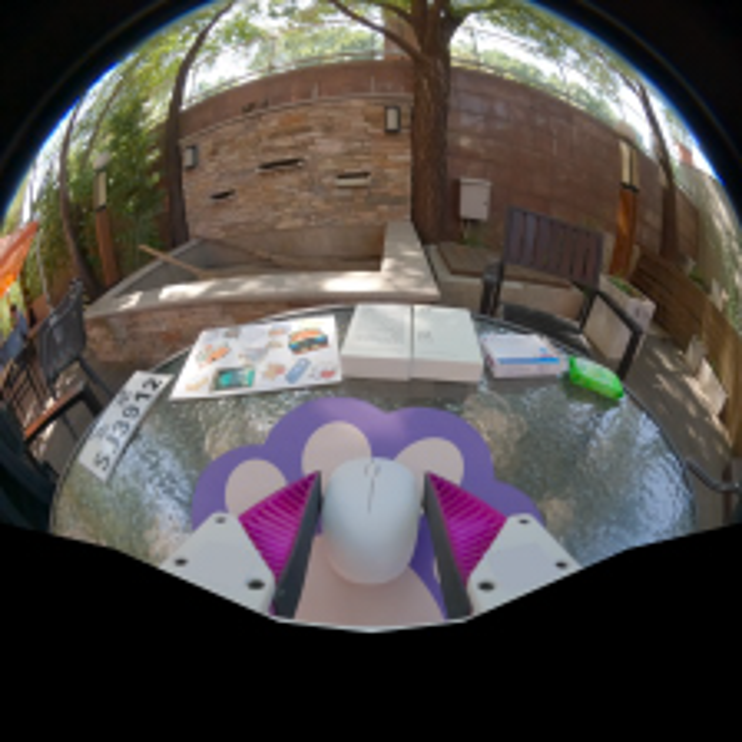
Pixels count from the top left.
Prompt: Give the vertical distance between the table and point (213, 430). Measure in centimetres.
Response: 0.0

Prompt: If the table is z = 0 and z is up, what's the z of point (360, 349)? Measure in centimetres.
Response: 2.8

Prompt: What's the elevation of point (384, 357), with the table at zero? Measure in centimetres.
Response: 2.5

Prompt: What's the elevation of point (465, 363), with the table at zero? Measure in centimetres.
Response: 2.4

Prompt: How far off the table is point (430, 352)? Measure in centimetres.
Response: 2.8

